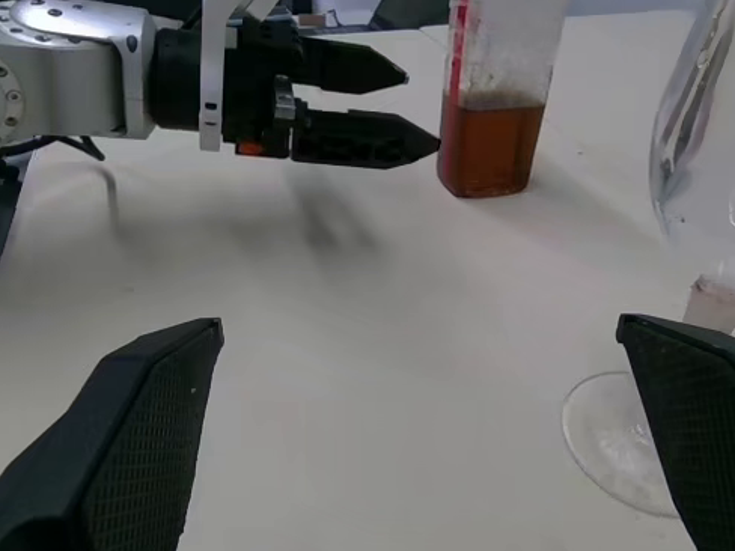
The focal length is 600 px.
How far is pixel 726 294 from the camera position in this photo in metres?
0.171

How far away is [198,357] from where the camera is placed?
91 mm

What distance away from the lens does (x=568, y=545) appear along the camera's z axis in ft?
0.657

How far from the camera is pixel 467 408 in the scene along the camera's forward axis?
0.248m

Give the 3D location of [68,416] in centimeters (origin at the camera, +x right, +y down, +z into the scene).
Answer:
(-3.4, 1.6, 6.7)

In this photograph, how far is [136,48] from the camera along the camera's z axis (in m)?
0.286

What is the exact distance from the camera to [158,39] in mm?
297

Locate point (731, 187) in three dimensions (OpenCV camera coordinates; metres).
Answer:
(0.094, -0.023, 0.152)

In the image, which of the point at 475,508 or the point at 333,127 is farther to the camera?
the point at 333,127

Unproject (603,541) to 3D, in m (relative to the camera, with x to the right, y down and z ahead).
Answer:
(0.081, 0.091, 0.202)

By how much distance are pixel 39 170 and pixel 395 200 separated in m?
0.247

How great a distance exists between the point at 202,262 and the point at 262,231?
1.71 inches

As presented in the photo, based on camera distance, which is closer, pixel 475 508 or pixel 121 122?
pixel 475 508

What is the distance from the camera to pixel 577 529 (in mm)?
205

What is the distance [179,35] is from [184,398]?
0.873 ft

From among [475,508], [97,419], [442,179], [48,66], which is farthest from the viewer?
[442,179]

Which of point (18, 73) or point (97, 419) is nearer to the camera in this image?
point (97, 419)

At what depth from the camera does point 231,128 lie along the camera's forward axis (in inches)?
12.03

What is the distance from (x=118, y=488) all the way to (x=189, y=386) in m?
0.024

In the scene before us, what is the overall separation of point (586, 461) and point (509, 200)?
0.648 feet

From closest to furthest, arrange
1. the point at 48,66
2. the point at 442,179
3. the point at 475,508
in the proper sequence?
the point at 475,508, the point at 48,66, the point at 442,179

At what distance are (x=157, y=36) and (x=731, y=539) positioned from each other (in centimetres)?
31.2

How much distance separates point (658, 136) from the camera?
159 mm
